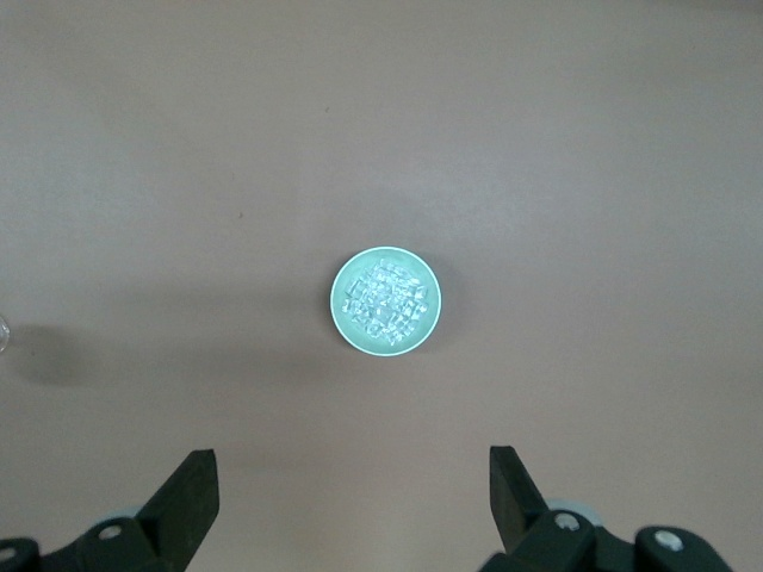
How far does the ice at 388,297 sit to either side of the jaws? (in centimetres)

2.0 cm right.

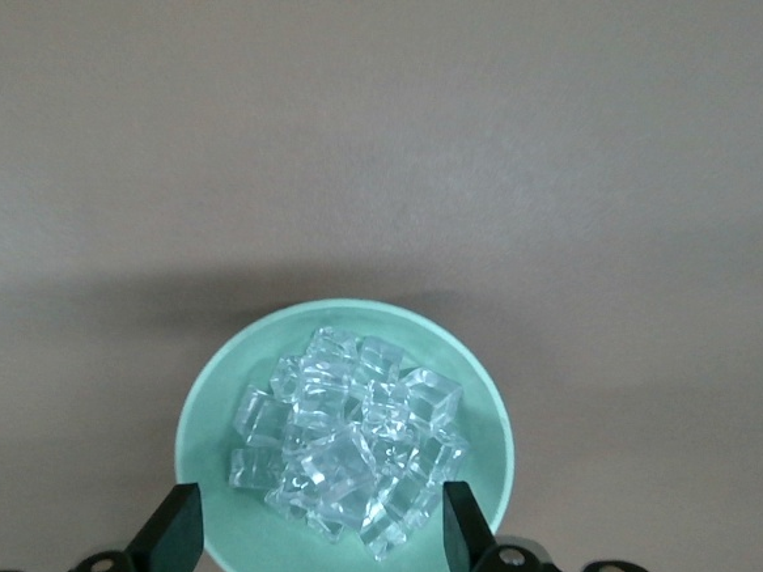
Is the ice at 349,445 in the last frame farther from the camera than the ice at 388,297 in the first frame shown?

No.

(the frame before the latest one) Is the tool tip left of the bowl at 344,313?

No.

